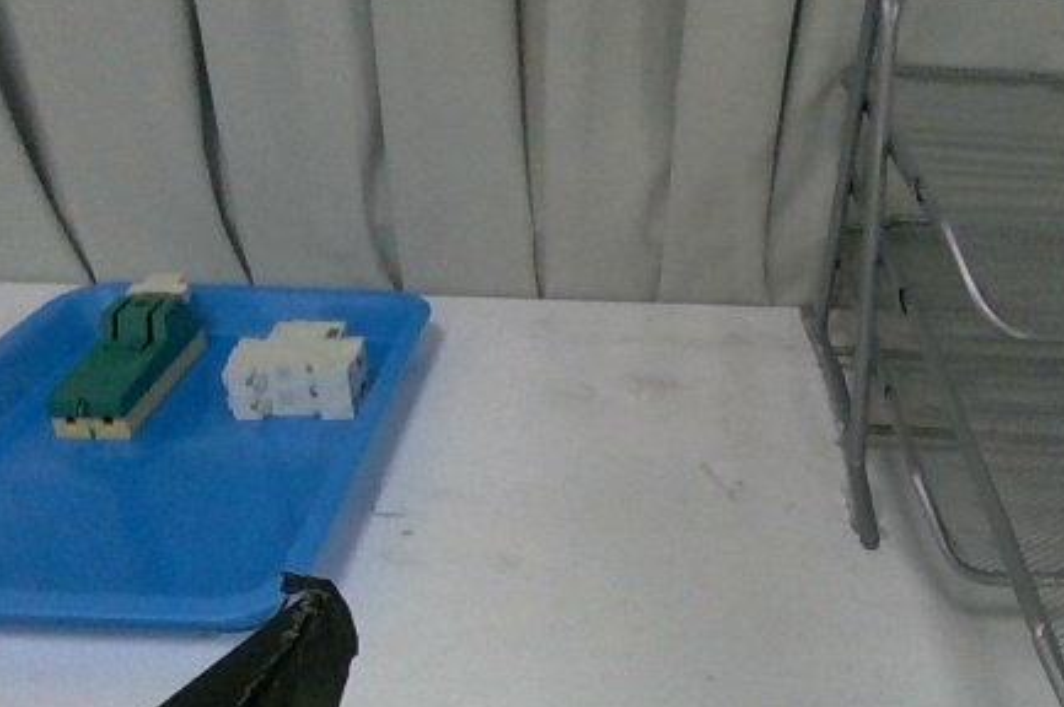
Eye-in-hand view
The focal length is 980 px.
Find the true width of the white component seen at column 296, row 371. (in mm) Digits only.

83

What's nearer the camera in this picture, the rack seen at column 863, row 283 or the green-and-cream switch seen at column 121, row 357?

rack

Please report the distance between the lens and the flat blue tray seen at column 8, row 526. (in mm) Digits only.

510

